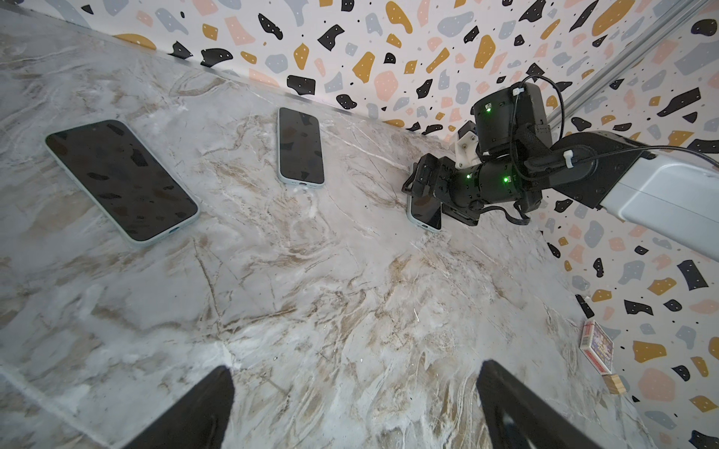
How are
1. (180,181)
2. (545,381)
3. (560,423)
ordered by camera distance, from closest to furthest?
1. (560,423)
2. (180,181)
3. (545,381)

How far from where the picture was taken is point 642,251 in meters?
0.559

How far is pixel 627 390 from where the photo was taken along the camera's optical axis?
1.847 ft

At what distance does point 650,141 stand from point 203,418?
883 mm

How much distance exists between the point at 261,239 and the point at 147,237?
113 millimetres

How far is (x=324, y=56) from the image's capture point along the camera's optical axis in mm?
467

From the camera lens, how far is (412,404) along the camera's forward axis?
0.311m

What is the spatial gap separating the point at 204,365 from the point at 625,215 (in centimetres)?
42.0

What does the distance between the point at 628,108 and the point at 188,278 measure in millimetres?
930

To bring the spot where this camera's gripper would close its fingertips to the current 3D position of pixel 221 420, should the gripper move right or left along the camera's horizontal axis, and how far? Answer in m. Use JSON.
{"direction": "left", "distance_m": 0.044}

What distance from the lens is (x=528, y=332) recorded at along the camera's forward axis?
0.466m

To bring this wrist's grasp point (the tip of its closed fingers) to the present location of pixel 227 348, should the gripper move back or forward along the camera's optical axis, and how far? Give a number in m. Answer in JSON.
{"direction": "forward", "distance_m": 0.161}

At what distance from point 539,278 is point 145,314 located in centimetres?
69.4

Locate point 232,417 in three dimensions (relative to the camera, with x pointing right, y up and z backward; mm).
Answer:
(-113, -155, -233)

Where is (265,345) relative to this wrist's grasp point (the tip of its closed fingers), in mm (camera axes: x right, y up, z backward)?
(-95, -58, -177)

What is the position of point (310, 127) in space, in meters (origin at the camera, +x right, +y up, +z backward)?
(-0.077, 0.178, -0.440)

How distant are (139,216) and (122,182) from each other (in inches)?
1.67

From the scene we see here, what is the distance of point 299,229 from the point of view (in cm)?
35.4

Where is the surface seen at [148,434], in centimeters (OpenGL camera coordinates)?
(-5.2, -4.6, -6.3)

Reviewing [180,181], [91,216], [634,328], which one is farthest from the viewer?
[634,328]

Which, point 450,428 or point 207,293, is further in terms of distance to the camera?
point 450,428

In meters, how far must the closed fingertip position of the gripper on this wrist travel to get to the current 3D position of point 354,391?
0.226

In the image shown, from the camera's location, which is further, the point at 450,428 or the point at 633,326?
the point at 633,326

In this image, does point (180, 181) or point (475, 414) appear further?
point (475, 414)

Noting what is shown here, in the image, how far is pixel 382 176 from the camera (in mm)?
486

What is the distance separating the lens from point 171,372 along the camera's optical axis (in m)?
0.229

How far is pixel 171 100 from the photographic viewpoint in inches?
14.14
